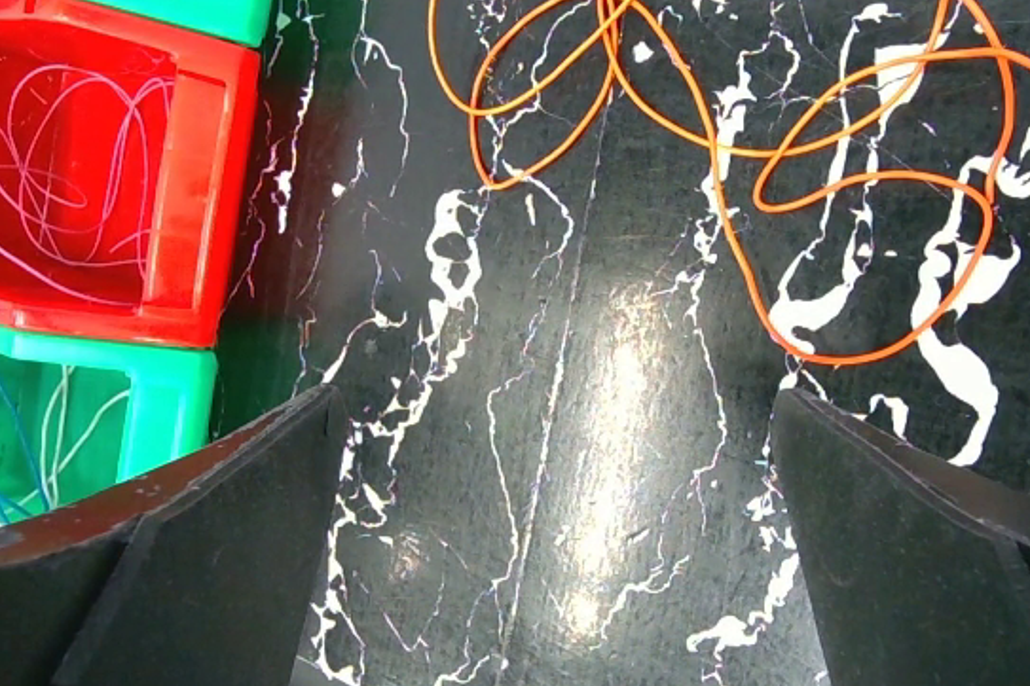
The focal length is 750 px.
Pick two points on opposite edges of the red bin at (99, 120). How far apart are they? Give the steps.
Physical size: about 12.0 cm
Edges: (73, 334), (107, 8)
Size in the image = sqrt((107 - 73)^2 + (334 - 8)^2) = 328 px
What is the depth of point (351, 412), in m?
0.299
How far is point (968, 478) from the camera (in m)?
0.095
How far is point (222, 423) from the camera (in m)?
0.331
